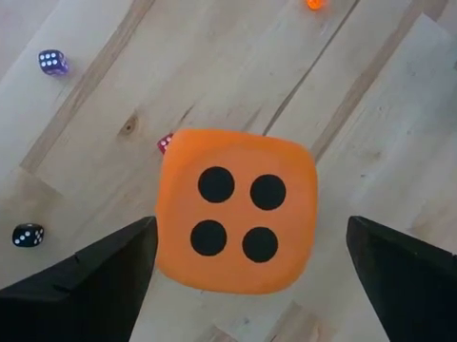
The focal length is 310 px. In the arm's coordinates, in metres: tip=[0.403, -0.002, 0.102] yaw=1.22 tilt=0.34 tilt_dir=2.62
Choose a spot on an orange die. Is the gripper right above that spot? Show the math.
Orange die: at (237, 203)
Where the gripper would land: (243, 212)
Offset right in the picture ≈ -0.003 m
Offset up in the picture ≈ 0.004 m
Picture right, in the arm's axes = (cos(yaw), sin(yaw)) = (cos(1.22), sin(1.22)) = (0.344, 0.939)
Picture up, in the arm's axes = (-sin(yaw), cos(yaw)) = (-0.939, 0.344)
Move = offset right × picture right + offset up × picture up = -0.003 × (0.344, 0.939) + 0.004 × (-0.939, 0.344) = (-0.005, -0.001) m
Goal = tip + move = (0.403, -0.002) + (-0.005, -0.001) = (0.398, -0.003) m
Length of the move = √((-0.005)² + (-0.001)²) = 0.005 m
Lined up (within 0.02 m)? 0.005 < 0.02, so yes
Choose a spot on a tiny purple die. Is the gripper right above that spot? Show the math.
Tiny purple die: at (50, 57)
Where the gripper would land: (243, 212)
Offset right in the picture ≈ -0.121 m
Offset up in the picture ≈ 0.095 m
Picture right, in the arm's axes = (cos(yaw), sin(yaw)) = (cos(1.22), sin(1.22)) = (0.344, 0.939)
Picture up, in the arm's axes = (-sin(yaw), cos(yaw)) = (-0.939, 0.344)
Move = offset right × picture right + offset up × picture up = -0.121 × (0.344, 0.939) + 0.095 × (-0.939, 0.344) = (-0.131, -0.081) m
Goal = tip + move = (0.403, -0.002) + (-0.131, -0.081) = (0.272, -0.083) m
Length of the move = √((-0.131)² + (-0.081)²) = 0.154 m
Lined up (within 0.02 m)? 0.154 ≥ 0.02, so no
